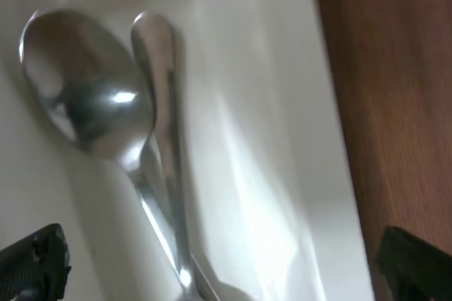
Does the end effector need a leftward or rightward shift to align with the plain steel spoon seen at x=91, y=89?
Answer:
Relative to the end effector, the plain steel spoon seen at x=91, y=89 falls on the left.
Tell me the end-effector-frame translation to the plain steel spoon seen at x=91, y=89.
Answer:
The hand-frame displacement from the fingertips to the plain steel spoon seen at x=91, y=89 is 5.4 cm left, 2.8 cm up and 5.6 cm forward.
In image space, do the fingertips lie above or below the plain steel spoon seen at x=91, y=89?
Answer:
In the image, the fingertips are below the plain steel spoon seen at x=91, y=89.
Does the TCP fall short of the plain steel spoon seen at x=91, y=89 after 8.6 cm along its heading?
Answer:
no
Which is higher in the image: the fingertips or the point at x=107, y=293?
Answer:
In the image, the fingertips appear higher than the point at x=107, y=293.
